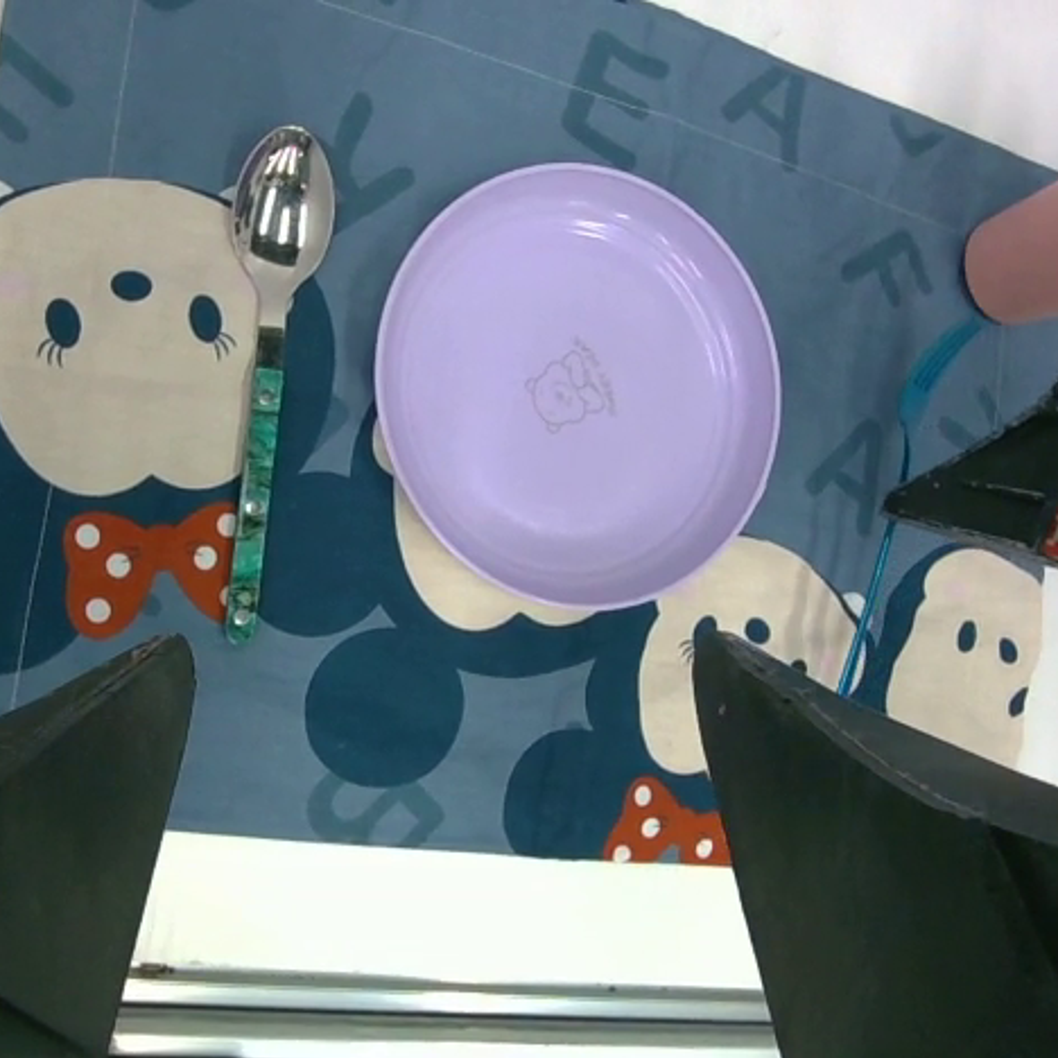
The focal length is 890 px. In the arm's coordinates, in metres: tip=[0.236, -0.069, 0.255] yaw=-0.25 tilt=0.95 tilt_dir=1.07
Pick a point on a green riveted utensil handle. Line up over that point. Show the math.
Green riveted utensil handle: pixel (245, 593)
Going straight down, the gripper lands at: (264, 610)
Error right in the picture ≈ -0.009 m
Error up in the picture ≈ 0.008 m
Picture right, in the arm's axes = (cos(yaw), sin(yaw)) = (cos(-0.25), sin(-0.25)) = (0.969, -0.247)
Picture up, in the arm's axes = (-sin(yaw), cos(yaw)) = (0.247, 0.969)
Move = error right × picture right + error up × picture up = -0.009 × (0.969, -0.247) + 0.008 × (0.247, 0.969) = (-0.007, 0.010) m
Goal = tip + move = (0.236, -0.069) + (-0.007, 0.010) = (0.229, -0.059) m
Length of the move = √((-0.007)² + 0.010²) = 0.012 m
Lined up before moving (within 0.02 m)? 0.012 < 0.02, so yes
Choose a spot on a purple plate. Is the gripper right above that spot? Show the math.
Purple plate: pixel (582, 367)
Going straight down, the gripper lands at: (264, 610)
Error right in the picture ≈ 0.147 m
Error up in the picture ≈ 0.113 m
Picture right, in the arm's axes = (cos(yaw), sin(yaw)) = (cos(-0.25), sin(-0.25)) = (0.969, -0.247)
Picture up, in the arm's axes = (-sin(yaw), cos(yaw)) = (0.247, 0.969)
Move = error right × picture right + error up × picture up = 0.147 × (0.969, -0.247) + 0.113 × (0.247, 0.969) = (0.170, 0.073) m
Goal = tip + move = (0.236, -0.069) + (0.170, 0.073) = (0.406, 0.004) m
Length of the move = √(0.170² + 0.073²) = 0.185 m
Lined up (within 0.02 m)? 0.185 ≥ 0.02, so no
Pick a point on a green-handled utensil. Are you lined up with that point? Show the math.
Green-handled utensil: pixel (283, 204)
Going straight down, the gripper lands at: (264, 610)
Error right in the picture ≈ 0.004 m
Error up in the picture ≈ 0.166 m
Picture right, in the arm's axes = (cos(yaw), sin(yaw)) = (cos(-0.25), sin(-0.25)) = (0.969, -0.247)
Picture up, in the arm's axes = (-sin(yaw), cos(yaw)) = (0.247, 0.969)
Move = error right × picture right + error up × picture up = 0.004 × (0.969, -0.247) + 0.166 × (0.247, 0.969) = (0.045, 0.160) m
Goal = tip + move = (0.236, -0.069) + (0.045, 0.160) = (0.281, 0.091) m
Length of the move = √(0.045² + 0.160²) = 0.166 m
Lined up (within 0.02 m)? 0.166 ≥ 0.02, so no
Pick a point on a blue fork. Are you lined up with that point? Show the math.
Blue fork: pixel (932, 362)
Going straight down, the gripper lands at: (264, 610)
Error right in the picture ≈ 0.362 m
Error up in the picture ≈ 0.130 m
Picture right, in the arm's axes = (cos(yaw), sin(yaw)) = (cos(-0.25), sin(-0.25)) = (0.969, -0.247)
Picture up, in the arm's axes = (-sin(yaw), cos(yaw)) = (0.247, 0.969)
Move = error right × picture right + error up × picture up = 0.362 × (0.969, -0.247) + 0.130 × (0.247, 0.969) = (0.383, 0.037) m
Goal = tip + move = (0.236, -0.069) + (0.383, 0.037) = (0.619, -0.032) m
Length of the move = √(0.383² + 0.037²) = 0.385 m
Lined up (within 0.02 m)? 0.385 ≥ 0.02, so no
